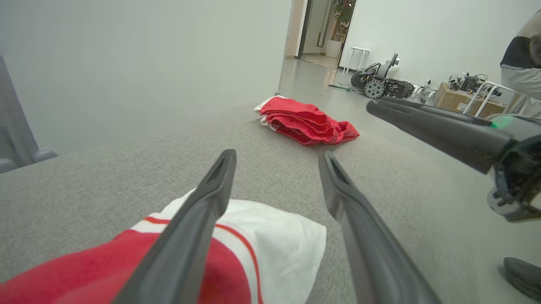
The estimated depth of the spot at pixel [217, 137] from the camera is 34.9 centimeters.
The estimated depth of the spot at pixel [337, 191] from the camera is 7.9 centimeters.
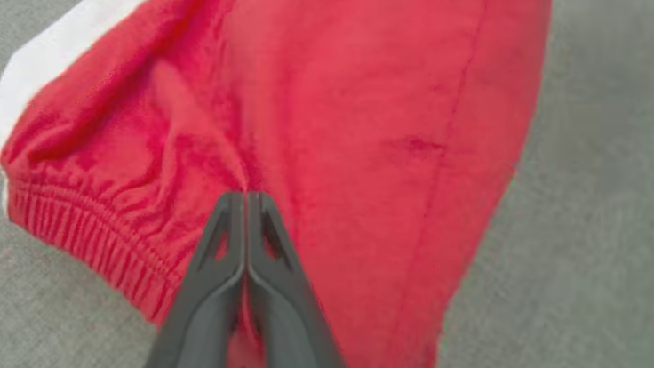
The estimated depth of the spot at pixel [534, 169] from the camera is 19.0 centimeters.
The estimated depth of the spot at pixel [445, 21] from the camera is 14.3 centimeters.
